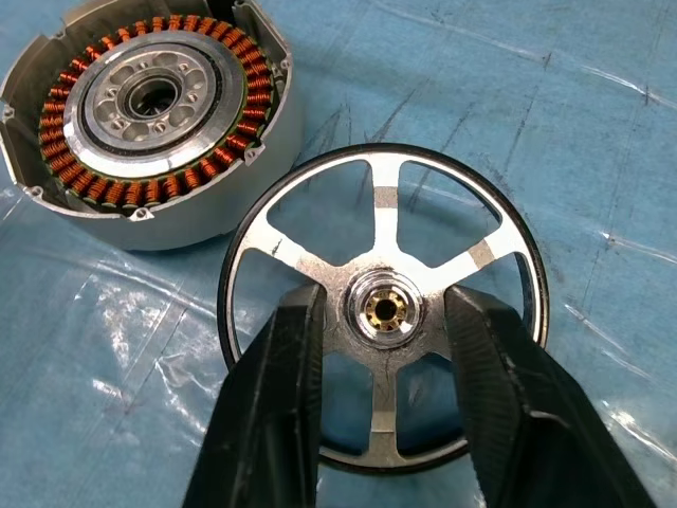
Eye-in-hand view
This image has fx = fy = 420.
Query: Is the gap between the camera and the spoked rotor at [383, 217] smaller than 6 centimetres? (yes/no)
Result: No
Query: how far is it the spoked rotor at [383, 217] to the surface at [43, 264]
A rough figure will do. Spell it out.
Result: Thirteen centimetres
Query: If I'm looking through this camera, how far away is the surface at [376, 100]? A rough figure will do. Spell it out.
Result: Sixteen centimetres
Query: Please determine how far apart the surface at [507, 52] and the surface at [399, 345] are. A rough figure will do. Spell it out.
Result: Thirteen centimetres
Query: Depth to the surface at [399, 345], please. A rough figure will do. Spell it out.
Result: Ten centimetres
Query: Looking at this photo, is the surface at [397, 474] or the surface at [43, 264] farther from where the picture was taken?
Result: The surface at [43, 264]
